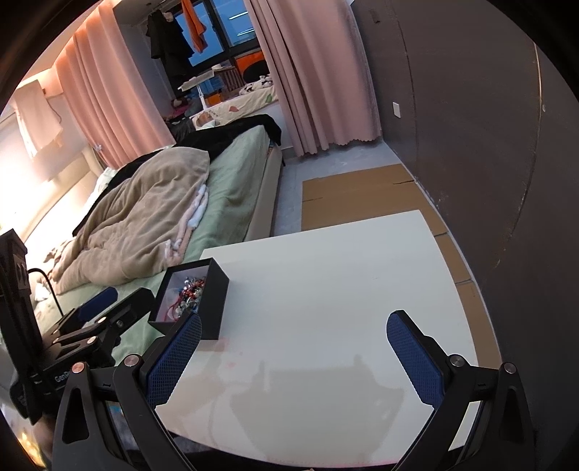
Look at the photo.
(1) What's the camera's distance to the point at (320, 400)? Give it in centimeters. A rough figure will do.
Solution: That's 20 centimeters.
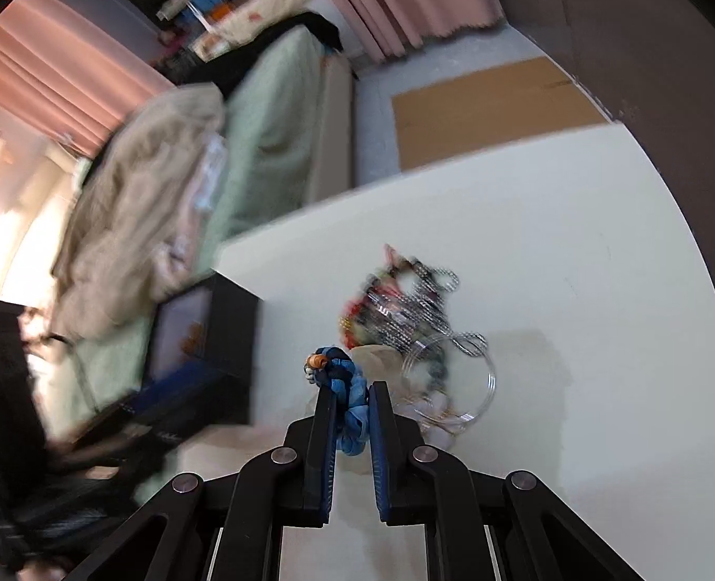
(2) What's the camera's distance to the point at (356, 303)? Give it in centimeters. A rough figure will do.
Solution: That's 23 centimeters.
